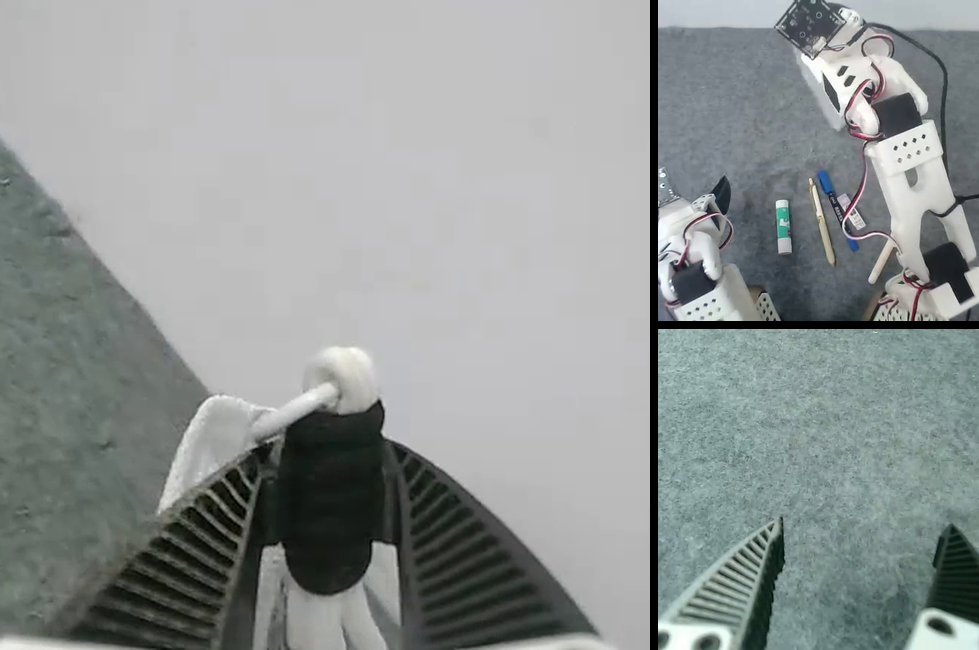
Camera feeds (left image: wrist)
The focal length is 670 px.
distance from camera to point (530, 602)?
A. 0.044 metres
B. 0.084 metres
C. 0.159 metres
B
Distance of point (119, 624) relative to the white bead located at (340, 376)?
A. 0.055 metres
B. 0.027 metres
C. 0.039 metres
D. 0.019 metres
A
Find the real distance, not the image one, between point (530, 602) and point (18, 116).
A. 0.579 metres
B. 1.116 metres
A
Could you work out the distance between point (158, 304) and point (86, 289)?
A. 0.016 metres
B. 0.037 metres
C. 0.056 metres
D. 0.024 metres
C
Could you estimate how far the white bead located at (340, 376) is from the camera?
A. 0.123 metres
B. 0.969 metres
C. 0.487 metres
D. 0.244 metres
A
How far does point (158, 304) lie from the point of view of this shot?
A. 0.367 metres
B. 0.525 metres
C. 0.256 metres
B
